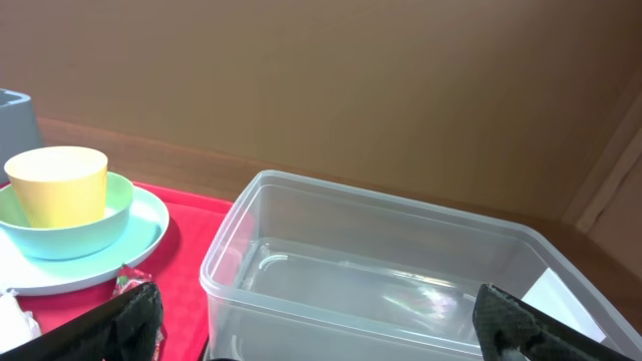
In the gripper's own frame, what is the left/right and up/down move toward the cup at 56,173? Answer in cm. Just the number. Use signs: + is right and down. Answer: [-23.7, 4.5]
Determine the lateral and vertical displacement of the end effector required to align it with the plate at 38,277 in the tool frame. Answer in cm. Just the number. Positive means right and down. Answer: [-25.0, 12.8]
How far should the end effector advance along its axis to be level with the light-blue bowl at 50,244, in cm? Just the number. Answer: 17.1
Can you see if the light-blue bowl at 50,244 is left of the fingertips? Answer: Yep.
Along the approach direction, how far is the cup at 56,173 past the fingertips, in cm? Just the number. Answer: 19.3
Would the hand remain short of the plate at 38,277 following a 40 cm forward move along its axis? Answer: Nope.
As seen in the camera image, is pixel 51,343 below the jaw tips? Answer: Yep.
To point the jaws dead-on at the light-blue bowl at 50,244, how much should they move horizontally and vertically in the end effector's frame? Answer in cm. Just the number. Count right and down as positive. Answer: [-24.7, 10.6]
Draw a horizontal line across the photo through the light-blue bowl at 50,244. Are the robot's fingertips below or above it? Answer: Below.
